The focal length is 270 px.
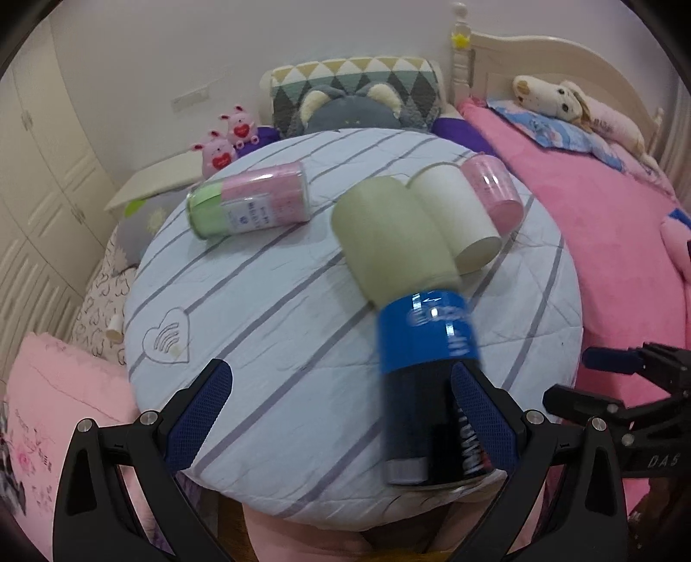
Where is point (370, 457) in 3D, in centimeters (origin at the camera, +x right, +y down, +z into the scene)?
(2.0, 11.3, 14.7)

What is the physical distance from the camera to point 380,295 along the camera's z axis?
18.0 cm

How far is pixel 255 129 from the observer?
31.76 inches

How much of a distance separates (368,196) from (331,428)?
0.169m

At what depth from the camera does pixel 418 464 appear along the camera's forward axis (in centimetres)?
10.4

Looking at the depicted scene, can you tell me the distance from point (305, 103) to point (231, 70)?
1.670 ft

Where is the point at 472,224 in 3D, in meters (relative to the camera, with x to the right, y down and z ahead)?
(0.104, -0.047, 0.186)

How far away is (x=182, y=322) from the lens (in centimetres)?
22.4

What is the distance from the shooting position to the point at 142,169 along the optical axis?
125.7cm

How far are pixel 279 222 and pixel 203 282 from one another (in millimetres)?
102

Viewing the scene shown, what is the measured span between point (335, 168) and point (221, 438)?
34.7cm

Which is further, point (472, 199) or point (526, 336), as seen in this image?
point (472, 199)

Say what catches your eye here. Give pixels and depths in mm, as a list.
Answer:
- pale green cup (393, 233): 176 mm
- patterned pillow (354, 87): 790 mm
- blue-and-black can-like cup (427, 381): 124 mm
- white paper cup (454, 212): 195 mm
- pink-and-green cup (250, 202): 247 mm
- pink cup (495, 190): 212 mm

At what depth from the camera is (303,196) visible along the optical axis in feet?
0.823

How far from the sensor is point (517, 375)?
0.158 meters

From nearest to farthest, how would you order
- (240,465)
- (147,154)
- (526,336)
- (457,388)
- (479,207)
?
1. (457,388)
2. (240,465)
3. (526,336)
4. (479,207)
5. (147,154)

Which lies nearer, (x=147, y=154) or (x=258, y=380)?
(x=258, y=380)

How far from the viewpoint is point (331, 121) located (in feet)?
2.542
